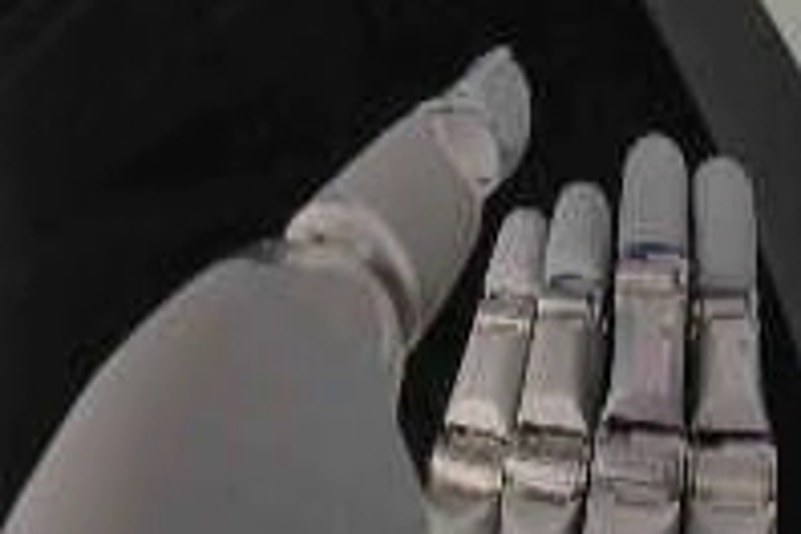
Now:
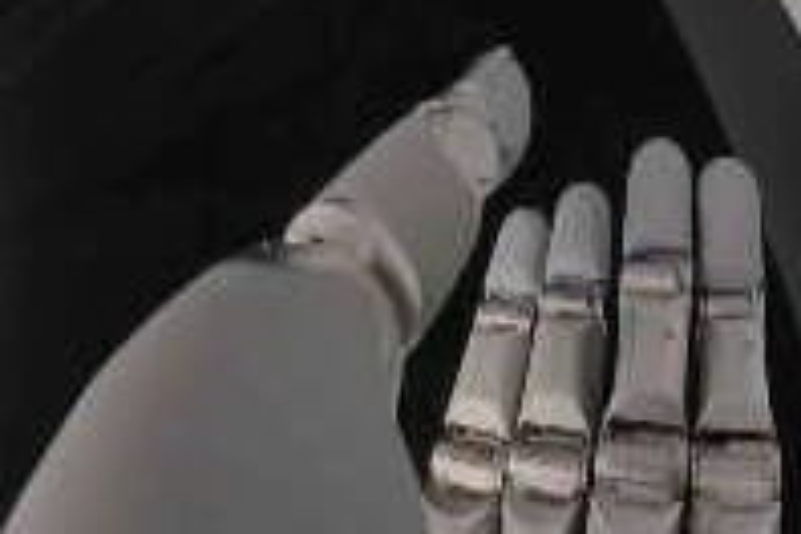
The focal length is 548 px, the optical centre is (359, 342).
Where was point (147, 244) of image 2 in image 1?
[136, 242]
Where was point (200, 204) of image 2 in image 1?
[187, 199]
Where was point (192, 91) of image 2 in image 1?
[175, 90]
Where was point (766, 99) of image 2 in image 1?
[715, 34]
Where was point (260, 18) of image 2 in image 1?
[241, 16]
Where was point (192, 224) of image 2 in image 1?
[179, 219]
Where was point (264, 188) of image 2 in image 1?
[258, 187]
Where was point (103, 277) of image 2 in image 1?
[93, 277]
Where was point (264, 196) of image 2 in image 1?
[259, 196]
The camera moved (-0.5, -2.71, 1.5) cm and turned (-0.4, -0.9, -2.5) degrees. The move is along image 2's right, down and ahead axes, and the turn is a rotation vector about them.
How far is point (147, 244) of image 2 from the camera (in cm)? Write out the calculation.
In image 1: (136, 242)
Lens distortion: too large to triangulate
Depth ≈ 83.4 cm
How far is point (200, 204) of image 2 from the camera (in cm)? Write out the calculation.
In image 1: (187, 199)
Lens distortion: too large to triangulate
Depth ≈ 80.6 cm
